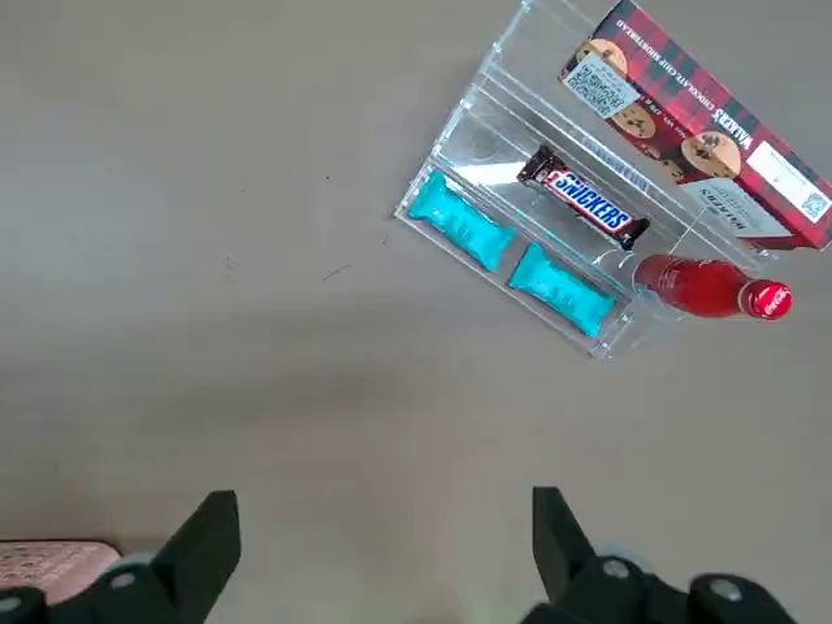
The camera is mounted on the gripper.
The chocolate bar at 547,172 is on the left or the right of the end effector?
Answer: right
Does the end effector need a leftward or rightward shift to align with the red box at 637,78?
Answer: right
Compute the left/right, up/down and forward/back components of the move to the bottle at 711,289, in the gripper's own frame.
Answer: 25.1 cm right, 4.5 cm up, 26.6 cm forward
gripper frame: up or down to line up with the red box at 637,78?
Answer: up
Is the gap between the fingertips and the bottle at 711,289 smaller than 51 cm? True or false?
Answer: true
